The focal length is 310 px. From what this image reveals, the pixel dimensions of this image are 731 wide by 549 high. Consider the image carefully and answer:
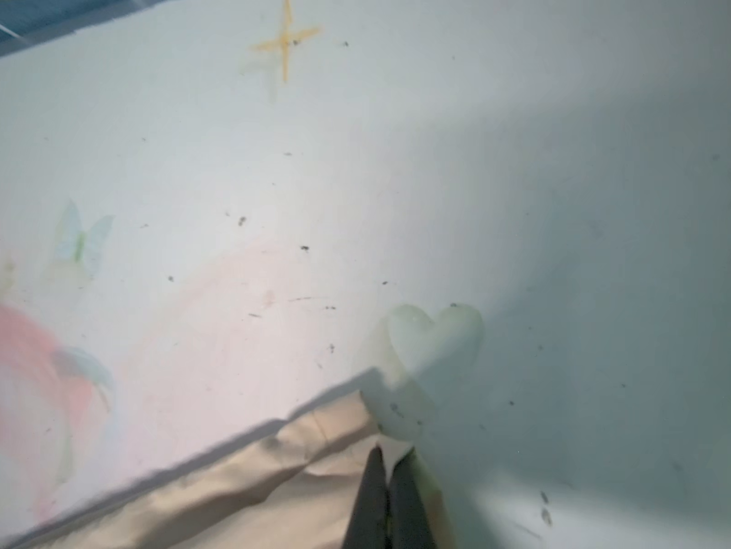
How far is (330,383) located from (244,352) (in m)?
0.04

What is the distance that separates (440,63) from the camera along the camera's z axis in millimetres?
114

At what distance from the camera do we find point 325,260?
12.4 cm

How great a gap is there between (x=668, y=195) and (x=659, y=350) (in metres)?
0.04

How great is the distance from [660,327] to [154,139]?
0.729ft

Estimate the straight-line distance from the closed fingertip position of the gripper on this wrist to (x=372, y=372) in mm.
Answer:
28

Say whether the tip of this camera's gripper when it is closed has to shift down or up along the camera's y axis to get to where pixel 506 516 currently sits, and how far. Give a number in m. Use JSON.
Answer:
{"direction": "down", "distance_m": 0.021}

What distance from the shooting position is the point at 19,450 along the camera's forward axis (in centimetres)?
18.0

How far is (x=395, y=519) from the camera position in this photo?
0.215 ft

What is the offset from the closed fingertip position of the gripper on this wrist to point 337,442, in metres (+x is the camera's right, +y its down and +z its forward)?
(-0.014, 0.006, 0.021)

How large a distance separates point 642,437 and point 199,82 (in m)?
0.22

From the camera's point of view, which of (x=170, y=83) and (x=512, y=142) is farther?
(x=170, y=83)

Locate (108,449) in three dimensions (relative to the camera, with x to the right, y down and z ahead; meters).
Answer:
(-0.126, 0.080, 0.156)

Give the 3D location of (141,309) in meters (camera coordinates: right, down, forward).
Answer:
(-0.109, 0.016, 0.156)

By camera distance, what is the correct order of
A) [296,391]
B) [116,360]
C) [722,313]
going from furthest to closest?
1. [116,360]
2. [296,391]
3. [722,313]

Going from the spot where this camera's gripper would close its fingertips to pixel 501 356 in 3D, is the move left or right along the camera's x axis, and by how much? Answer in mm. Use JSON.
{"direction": "right", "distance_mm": 41}

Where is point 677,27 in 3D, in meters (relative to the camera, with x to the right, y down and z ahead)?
(0.094, -0.070, 0.090)

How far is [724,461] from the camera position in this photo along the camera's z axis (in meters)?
0.08

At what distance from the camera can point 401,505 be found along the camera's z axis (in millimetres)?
68

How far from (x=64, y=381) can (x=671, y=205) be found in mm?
274

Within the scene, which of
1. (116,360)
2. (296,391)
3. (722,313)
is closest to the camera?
(722,313)

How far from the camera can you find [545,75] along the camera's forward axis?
10.2 centimetres

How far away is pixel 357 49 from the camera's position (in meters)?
0.13

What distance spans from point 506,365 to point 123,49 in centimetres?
24.2

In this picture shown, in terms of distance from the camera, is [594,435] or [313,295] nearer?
[594,435]

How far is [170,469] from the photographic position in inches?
5.58
